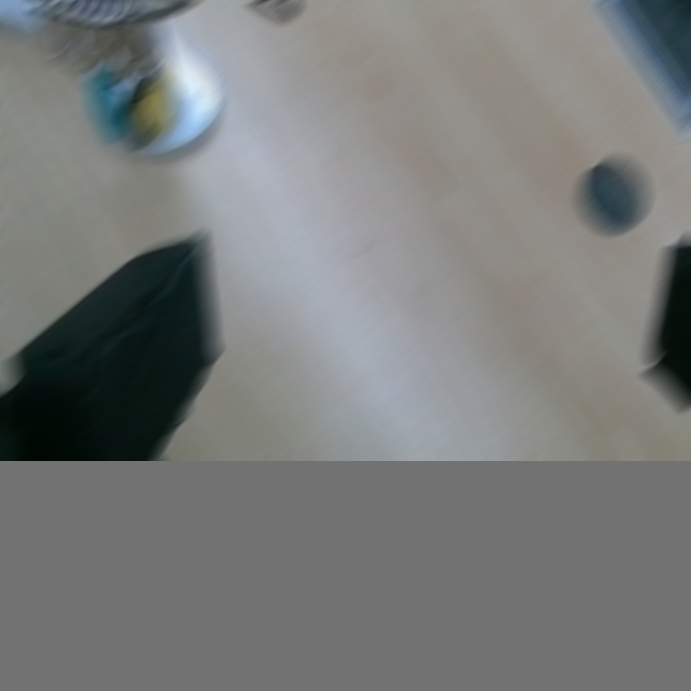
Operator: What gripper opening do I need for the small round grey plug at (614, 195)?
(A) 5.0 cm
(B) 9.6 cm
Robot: A
